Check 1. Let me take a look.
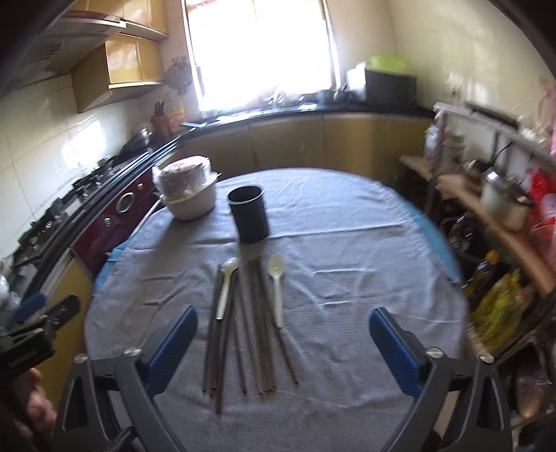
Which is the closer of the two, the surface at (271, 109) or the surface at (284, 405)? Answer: the surface at (284, 405)
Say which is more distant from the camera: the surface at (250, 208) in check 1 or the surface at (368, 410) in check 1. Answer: the surface at (250, 208) in check 1
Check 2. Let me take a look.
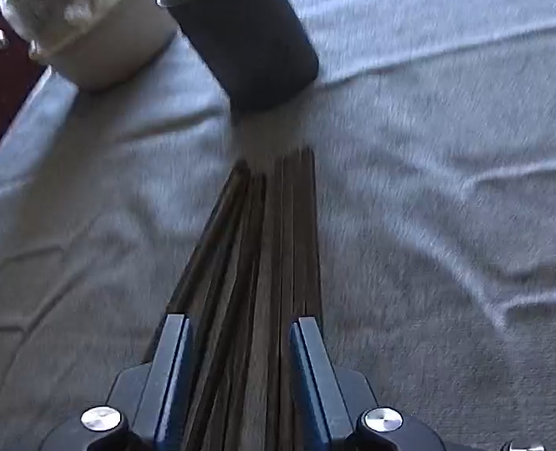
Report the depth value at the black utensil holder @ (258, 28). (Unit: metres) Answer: 0.285 m
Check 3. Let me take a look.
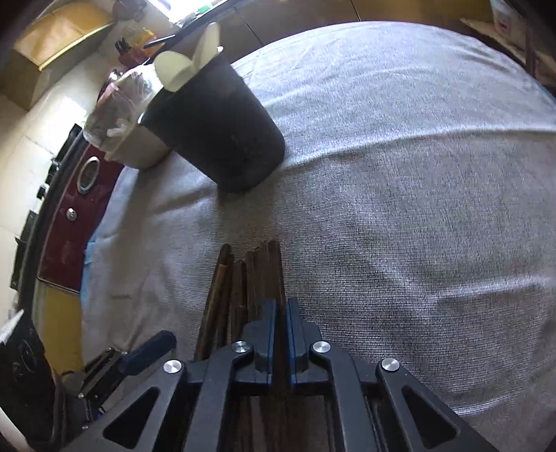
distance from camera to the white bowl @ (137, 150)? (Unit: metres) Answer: 0.275 m
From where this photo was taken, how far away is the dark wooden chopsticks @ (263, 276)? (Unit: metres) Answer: 0.140 m
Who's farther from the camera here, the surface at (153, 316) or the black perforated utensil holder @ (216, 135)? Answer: the surface at (153, 316)
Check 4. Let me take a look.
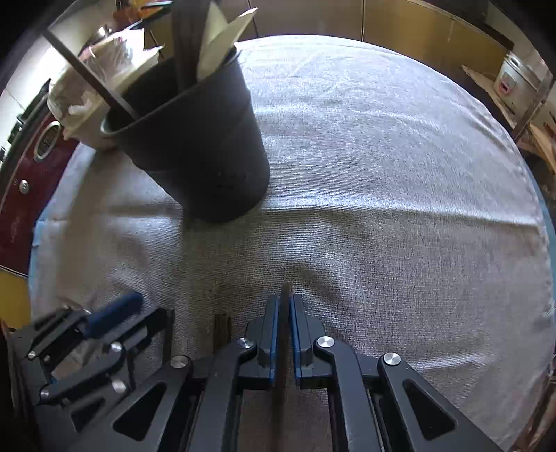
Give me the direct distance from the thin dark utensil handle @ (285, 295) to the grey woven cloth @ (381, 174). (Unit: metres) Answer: 0.116 m
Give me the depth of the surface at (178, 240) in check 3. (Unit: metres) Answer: 0.207 m
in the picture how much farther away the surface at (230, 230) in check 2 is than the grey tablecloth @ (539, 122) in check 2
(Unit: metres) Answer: 0.054 m
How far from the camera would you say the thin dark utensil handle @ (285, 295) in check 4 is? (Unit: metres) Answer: 0.131 m
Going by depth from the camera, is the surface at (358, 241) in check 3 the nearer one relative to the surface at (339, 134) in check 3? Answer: yep
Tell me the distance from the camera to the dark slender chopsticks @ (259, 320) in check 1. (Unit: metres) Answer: 0.318 m
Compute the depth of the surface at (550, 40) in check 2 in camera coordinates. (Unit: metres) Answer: 0.248 m
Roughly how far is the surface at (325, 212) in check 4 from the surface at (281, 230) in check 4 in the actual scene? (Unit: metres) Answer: 0.033 m
